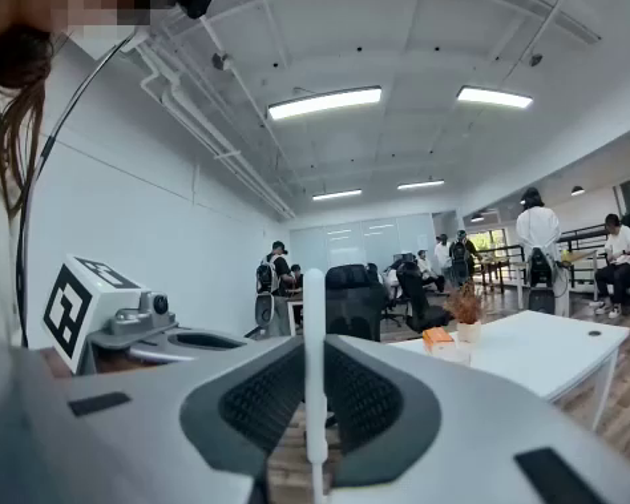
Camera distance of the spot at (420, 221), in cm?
Somewhere near 506.2 centimetres.

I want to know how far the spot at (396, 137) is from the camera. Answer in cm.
Estimated at 380.2 centimetres.

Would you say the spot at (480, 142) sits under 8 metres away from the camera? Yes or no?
yes

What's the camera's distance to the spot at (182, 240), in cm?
It's about 217.7 centimetres away.

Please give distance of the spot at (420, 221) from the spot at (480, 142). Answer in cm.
Roughly 250.5 centimetres in a straight line.

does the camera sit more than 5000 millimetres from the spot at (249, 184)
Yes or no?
no

